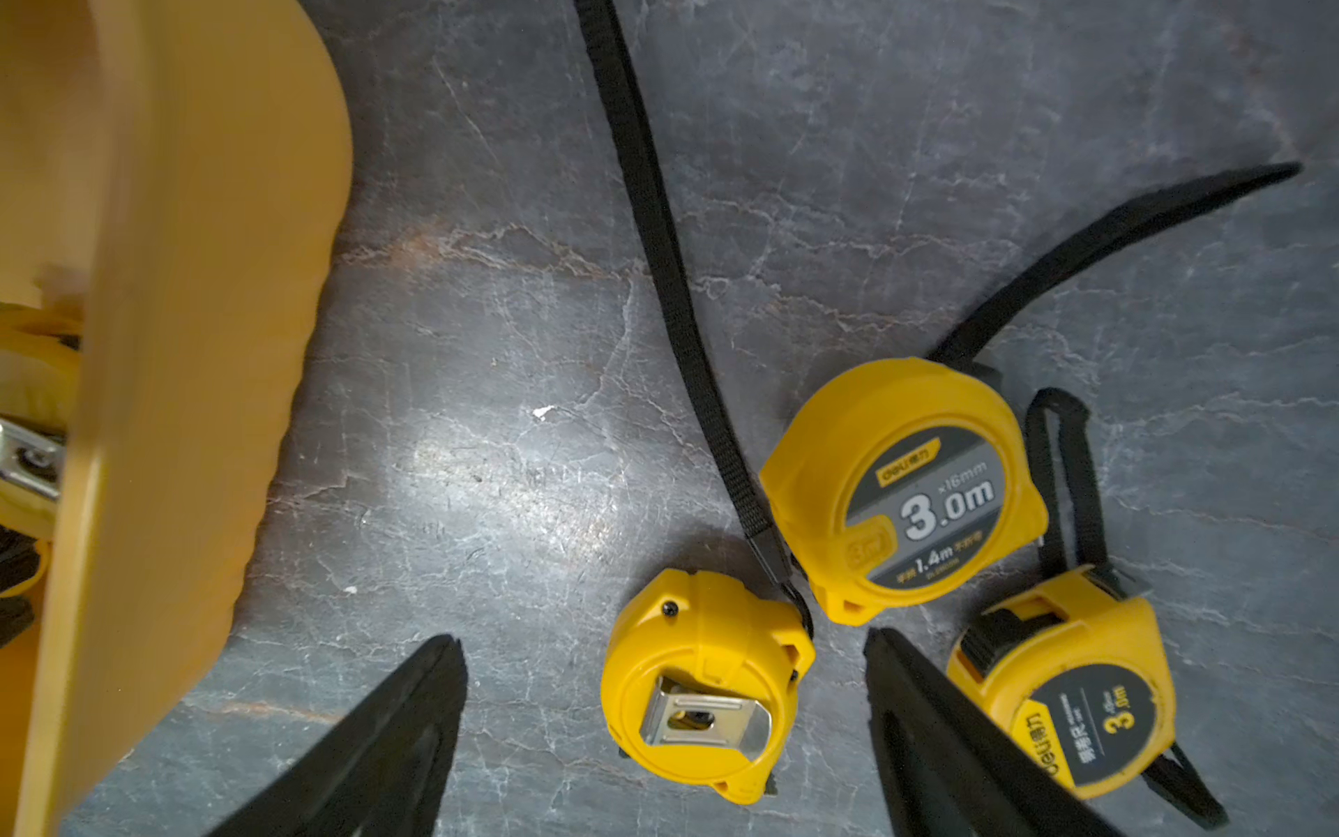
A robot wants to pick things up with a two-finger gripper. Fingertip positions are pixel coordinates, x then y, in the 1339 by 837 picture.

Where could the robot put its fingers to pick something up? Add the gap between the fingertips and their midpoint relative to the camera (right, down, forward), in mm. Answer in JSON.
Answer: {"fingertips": [[742, 529], [1019, 392]], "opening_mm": 83, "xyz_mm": [61, 16, 133]}

